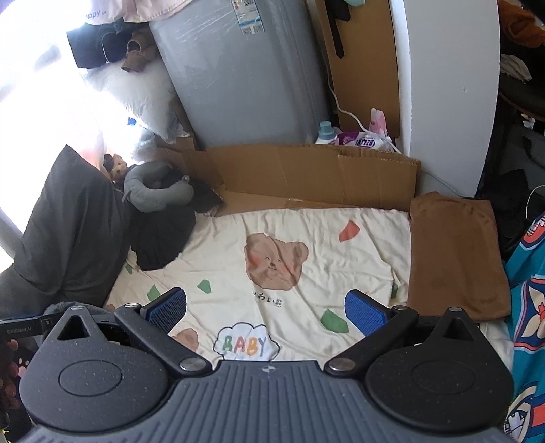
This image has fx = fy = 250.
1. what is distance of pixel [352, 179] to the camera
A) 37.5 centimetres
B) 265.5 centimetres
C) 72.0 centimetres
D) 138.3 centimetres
C) 72.0 centimetres
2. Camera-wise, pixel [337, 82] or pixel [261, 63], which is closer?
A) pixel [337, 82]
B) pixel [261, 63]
B) pixel [261, 63]
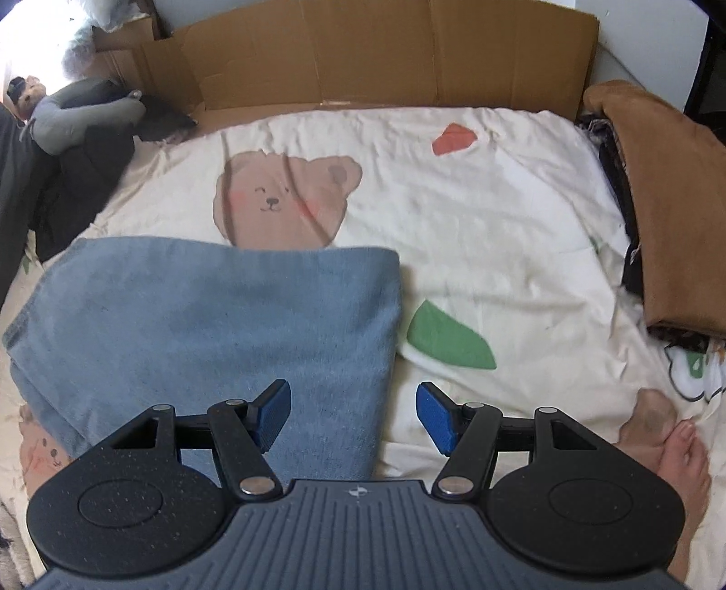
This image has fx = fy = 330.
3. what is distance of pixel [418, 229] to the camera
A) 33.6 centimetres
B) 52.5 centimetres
A) 33.6 centimetres
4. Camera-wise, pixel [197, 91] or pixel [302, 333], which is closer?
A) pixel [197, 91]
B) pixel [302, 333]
B) pixel [302, 333]
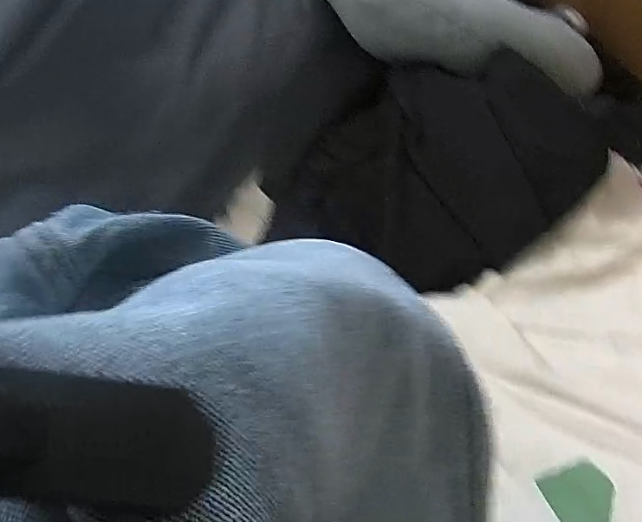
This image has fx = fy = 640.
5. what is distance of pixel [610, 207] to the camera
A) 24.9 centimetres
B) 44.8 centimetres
B) 44.8 centimetres
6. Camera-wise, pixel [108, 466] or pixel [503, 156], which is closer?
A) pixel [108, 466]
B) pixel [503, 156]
A) pixel [108, 466]
